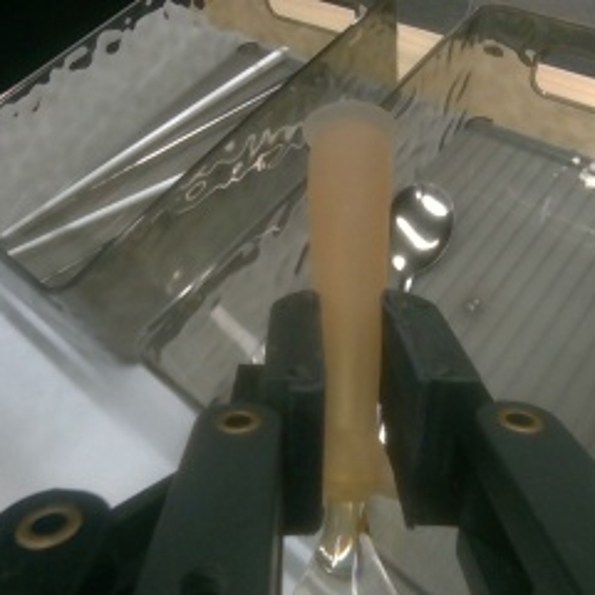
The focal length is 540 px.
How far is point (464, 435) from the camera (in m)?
0.072
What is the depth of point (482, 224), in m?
0.301
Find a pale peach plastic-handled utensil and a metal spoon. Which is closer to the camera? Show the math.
Pale peach plastic-handled utensil: at (348, 130), depth ≈ 9.3 cm
Metal spoon: at (420, 207), depth ≈ 28.1 cm
Comparison: 9.3 < 28.1
Answer: pale peach plastic-handled utensil
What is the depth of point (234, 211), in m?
0.289
